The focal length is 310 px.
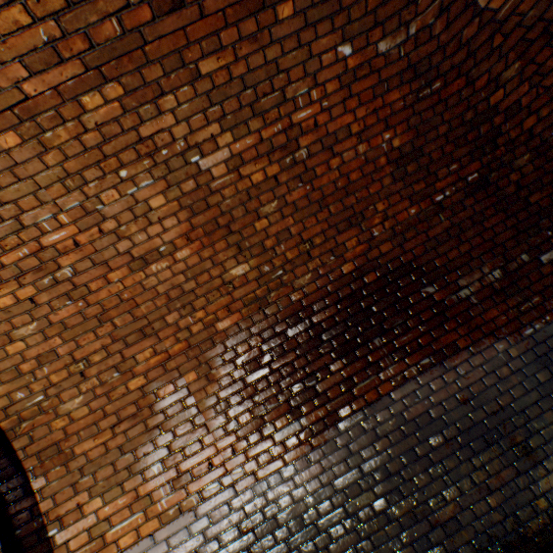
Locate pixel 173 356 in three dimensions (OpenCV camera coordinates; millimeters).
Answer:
(-947, 732, 2807)

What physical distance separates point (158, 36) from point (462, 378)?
133 inches

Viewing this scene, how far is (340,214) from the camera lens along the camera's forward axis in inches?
117

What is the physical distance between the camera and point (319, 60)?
7.80 ft

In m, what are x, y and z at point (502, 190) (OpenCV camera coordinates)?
(2.24, -0.85, 3.22)

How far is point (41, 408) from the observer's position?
257cm

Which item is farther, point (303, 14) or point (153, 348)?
point (153, 348)

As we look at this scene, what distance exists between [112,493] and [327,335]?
91.1 inches

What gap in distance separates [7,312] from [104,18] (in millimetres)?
2145

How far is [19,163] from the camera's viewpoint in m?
1.96

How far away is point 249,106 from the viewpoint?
2359 millimetres

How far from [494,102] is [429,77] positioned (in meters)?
0.76

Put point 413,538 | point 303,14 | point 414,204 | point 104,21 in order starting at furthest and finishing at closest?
1. point 414,204
2. point 413,538
3. point 303,14
4. point 104,21

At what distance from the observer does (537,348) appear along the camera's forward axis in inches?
113

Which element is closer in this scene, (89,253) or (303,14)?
(303,14)

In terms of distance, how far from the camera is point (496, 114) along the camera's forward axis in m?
3.09

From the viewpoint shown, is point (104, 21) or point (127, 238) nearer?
point (104, 21)

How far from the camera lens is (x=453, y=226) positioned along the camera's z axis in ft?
10.3

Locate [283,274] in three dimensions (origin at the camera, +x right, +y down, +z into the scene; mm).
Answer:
(64, -17, 2930)

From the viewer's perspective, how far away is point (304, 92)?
2466mm

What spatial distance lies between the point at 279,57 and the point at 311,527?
142 inches

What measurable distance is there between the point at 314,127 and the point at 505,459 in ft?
10.4

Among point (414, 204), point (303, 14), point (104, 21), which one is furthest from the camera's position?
point (414, 204)
